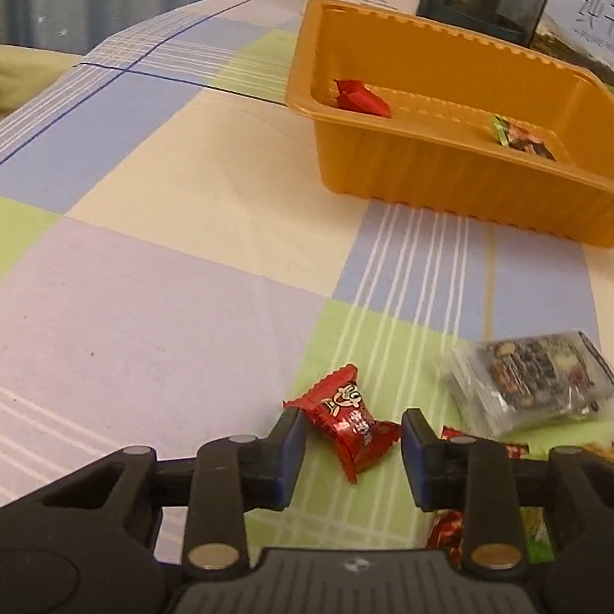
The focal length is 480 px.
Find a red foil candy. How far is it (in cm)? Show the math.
Position in the image: (334, 404)
Endpoints: (317, 383), (382, 457)
Apparent size = √((382 - 317)² + (457 - 383)²) = 98 px
Actual size ≈ 3.6 cm
Distance = focal length × actual size / apparent size = 480 × 3.6 / 98 = 17.6 cm
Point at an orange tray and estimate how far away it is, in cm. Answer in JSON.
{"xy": [607, 184], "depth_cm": 24.0}
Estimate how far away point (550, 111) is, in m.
0.401
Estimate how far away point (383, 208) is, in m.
0.279
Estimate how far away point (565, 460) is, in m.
0.088
